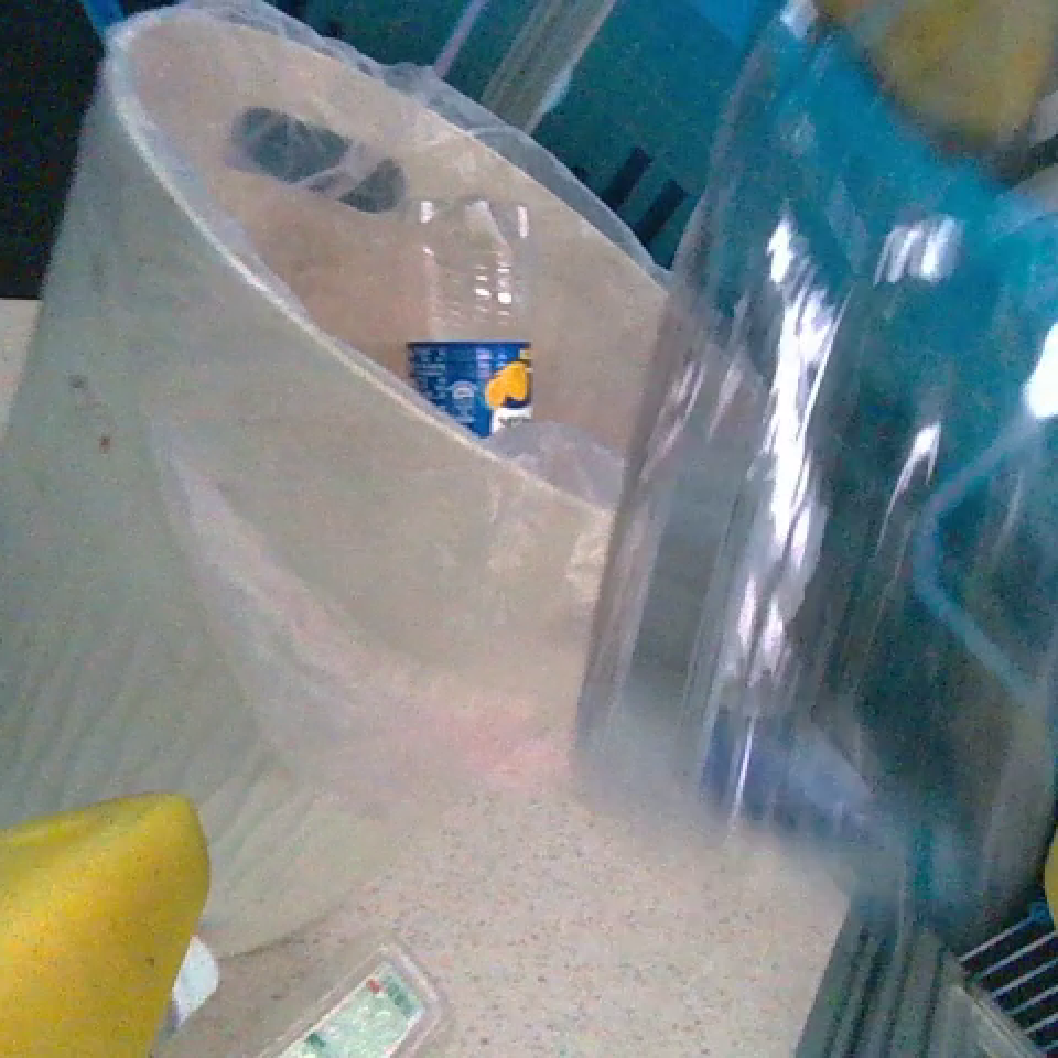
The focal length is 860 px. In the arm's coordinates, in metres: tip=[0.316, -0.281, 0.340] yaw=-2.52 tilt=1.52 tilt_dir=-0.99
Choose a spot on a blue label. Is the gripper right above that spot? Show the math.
Blue label: at (470, 364)
Spot straight below the gripper: below the picture
Gap right in the picture ≈ -0.023 m
Gap up in the picture ≈ 0.294 m
Picture right, in the arm's axes = (cos(yaw), sin(yaw)) = (cos(-2.52), sin(-2.52)) = (-0.813, -0.582)
Picture up, in the arm's axes = (-sin(yaw), cos(yaw)) = (0.582, -0.813)
Move = gap right * picture right + gap up * picture up = -0.023 * (-0.813, -0.582) + 0.294 * (0.582, -0.813) = (0.190, -0.226) m
Target = tip + move = (0.316, -0.281) + (0.190, -0.226) = (0.506, -0.507) m
Length of the move = sqrt(0.190^2 + (-0.226)^2) = 0.295 m
Lined up (within 0.02 m)? 0.295 >= 0.02, so no
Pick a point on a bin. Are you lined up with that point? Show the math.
Bin: at (239, 574)
Spot straight below the gripper: below the picture
Gap right in the picture ≈ -0.052 m
Gap up in the picture ≈ 0.105 m
Picture right, in the arm's axes = (cos(yaw), sin(yaw)) = (cos(-2.52), sin(-2.52)) = (-0.813, -0.582)
Picture up, in the arm's axes = (-sin(yaw), cos(yaw)) = (0.582, -0.813)
Move = gap right * picture right + gap up * picture up = -0.052 * (-0.813, -0.582) + 0.105 * (0.582, -0.813) = (0.103, -0.055) m
Target = tip + move = (0.316, -0.281) + (0.103, -0.055) = (0.419, -0.336) m
Length of the move = sqrt(0.103^2 + (-0.055)^2) = 0.117 m
Lined up (within 0.02 m)? 0.117 >= 0.02, so no
